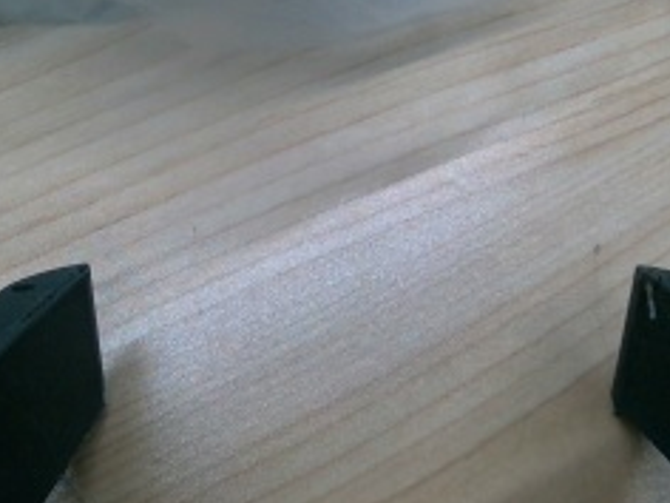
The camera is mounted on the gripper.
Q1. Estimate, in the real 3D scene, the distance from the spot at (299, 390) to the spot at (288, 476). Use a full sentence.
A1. A straight line from the spot at (299, 390) to the spot at (288, 476) would be 0.014 m long.

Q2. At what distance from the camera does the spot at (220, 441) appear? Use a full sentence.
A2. From the viewpoint of this photo, the spot at (220, 441) is 0.096 m away.

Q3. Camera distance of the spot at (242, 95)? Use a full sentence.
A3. The z-distance from the camera to the spot at (242, 95) is 0.130 m.

